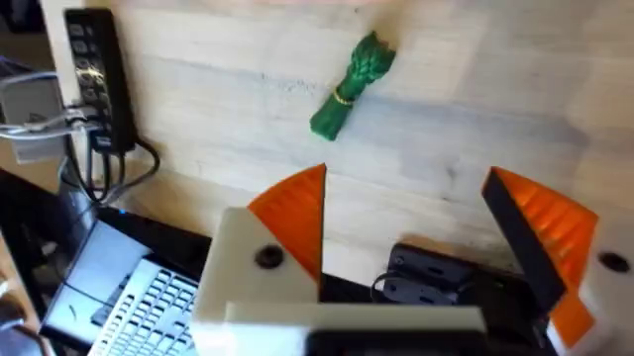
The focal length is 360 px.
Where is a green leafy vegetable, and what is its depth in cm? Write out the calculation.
Pixel: (353, 84)
Endpoints: (317, 134), (383, 42)
Apparent span = sqrt((383 - 317)^2 + (134 - 42)^2) = 113 px
Physical span: about 9.6 cm
Distance from the camera = focal length * physical span / apparent span = 360 * 9.6 / 113 = 30.6 cm
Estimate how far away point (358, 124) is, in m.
0.338
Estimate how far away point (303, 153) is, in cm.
37.2
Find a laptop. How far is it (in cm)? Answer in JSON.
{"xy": [118, 296], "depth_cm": 53.1}
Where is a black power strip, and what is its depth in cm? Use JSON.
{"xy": [99, 80], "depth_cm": 41.8}
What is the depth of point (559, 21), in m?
0.257
